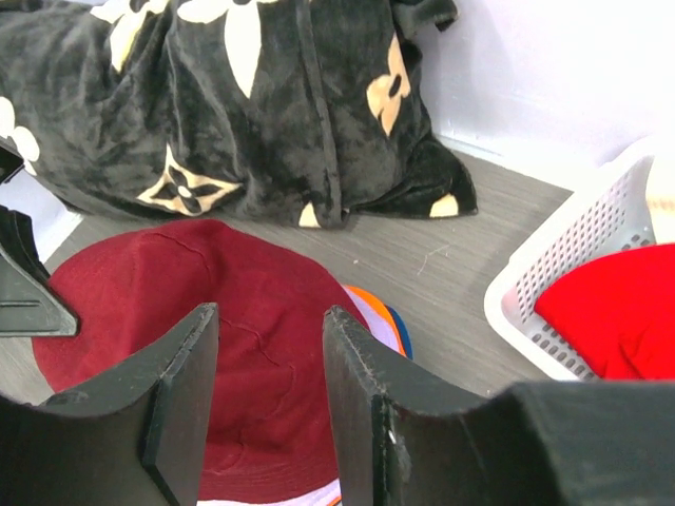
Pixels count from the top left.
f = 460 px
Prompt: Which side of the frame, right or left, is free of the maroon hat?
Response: right

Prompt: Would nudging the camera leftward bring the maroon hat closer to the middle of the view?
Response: yes

